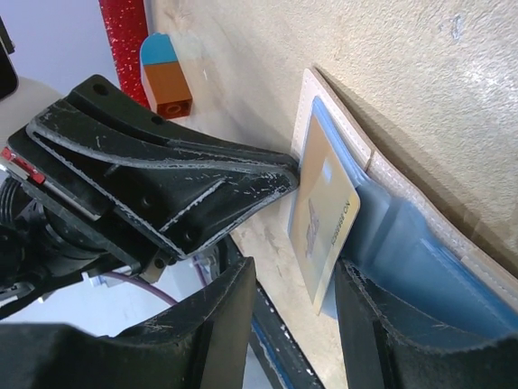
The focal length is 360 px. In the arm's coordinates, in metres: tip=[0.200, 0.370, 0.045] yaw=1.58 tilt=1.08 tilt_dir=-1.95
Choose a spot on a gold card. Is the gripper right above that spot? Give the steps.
Gold card: pixel (326, 207)
Spot straight below the gripper: (323, 254)
Gap right in the image ≈ -0.002 m
Gap up in the image ≈ 0.022 m
Image right, in the arm's axes = (cos(yaw), sin(yaw)) = (cos(1.58), sin(1.58)) = (-0.009, 1.000)
Image up, in the arm's axes = (-sin(yaw), cos(yaw)) = (-1.000, -0.009)
Move = gap right · image right + gap up · image up = -0.002 · (-0.009, 1.000) + 0.022 · (-1.000, -0.009) = (-0.022, -0.002) m
Goal = tip + move = (0.200, 0.370) + (-0.022, -0.002) = (0.178, 0.368) m
Length of the move = √((-0.022)² + (-0.002)²) = 0.022 m
Lined up (within 0.02 m)? 0.022 ≥ 0.02, so no
